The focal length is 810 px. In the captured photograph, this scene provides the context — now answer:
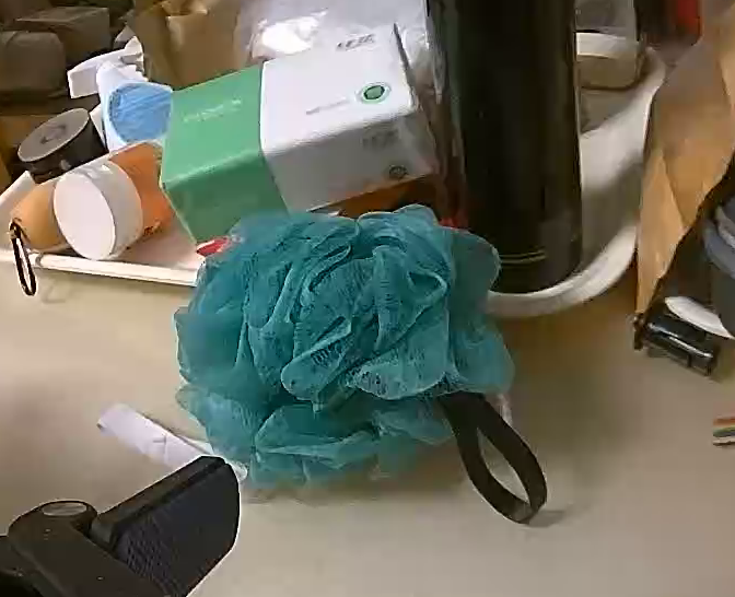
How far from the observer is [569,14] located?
1.025 ft

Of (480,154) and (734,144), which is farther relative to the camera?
(480,154)

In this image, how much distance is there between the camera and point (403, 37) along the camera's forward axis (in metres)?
0.433

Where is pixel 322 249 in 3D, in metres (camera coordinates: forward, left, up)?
(0.289, 0.016, 0.017)

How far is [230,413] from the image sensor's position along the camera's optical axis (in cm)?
28.9

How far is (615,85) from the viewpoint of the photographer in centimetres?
52.8

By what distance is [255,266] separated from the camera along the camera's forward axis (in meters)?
0.292

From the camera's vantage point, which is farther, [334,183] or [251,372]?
[334,183]

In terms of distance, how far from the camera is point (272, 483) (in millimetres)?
314

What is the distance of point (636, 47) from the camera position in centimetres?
52.5

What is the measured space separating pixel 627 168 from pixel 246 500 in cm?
27.3

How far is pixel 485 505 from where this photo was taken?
0.307 meters

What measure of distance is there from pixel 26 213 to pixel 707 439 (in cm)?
39.0

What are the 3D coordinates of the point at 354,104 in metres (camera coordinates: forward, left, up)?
(0.378, 0.007, 0.091)

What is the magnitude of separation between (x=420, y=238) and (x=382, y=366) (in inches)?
2.08

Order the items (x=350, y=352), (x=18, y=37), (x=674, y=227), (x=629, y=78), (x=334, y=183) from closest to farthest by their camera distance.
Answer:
(x=350, y=352) < (x=674, y=227) < (x=334, y=183) < (x=629, y=78) < (x=18, y=37)

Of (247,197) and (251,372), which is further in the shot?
(247,197)

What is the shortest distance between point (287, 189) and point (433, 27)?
11.0 cm

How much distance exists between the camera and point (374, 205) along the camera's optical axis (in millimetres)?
408

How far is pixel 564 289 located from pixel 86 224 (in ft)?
0.864

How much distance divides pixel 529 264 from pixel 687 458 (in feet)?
0.398

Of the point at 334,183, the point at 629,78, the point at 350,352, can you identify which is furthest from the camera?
the point at 629,78

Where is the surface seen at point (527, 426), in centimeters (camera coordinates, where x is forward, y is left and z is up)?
(33.2, -6.5, -5.4)
